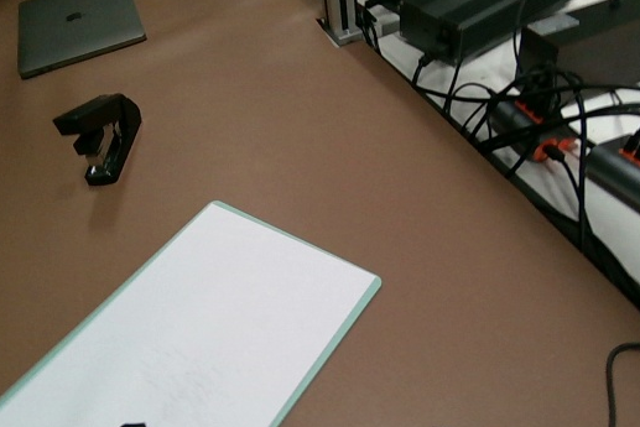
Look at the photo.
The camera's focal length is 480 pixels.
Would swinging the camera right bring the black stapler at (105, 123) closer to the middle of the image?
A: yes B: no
B
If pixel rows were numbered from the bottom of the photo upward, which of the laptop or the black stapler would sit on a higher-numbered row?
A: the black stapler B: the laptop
B
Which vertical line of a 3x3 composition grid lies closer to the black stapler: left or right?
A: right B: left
B
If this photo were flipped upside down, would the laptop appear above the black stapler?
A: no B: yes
A
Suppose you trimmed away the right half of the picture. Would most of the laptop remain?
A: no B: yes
B
